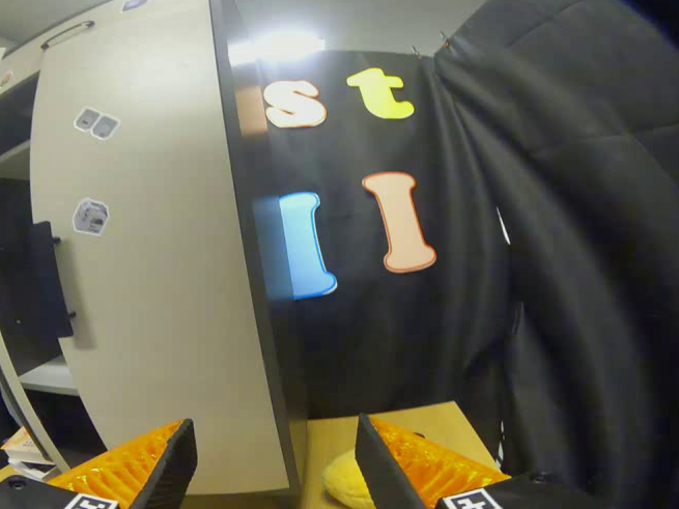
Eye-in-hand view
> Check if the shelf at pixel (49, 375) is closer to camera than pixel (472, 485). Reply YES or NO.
NO.
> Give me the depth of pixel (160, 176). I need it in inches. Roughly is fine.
Pixel (160, 176) sits about 11 in away.
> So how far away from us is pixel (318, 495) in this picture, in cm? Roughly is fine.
Maybe 46 cm.
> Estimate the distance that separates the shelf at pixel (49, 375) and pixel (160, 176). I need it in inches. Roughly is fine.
roughly 20 in
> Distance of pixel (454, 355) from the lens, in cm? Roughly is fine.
It's about 87 cm away.
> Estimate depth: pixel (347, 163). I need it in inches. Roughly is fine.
Pixel (347, 163) sits about 35 in away.
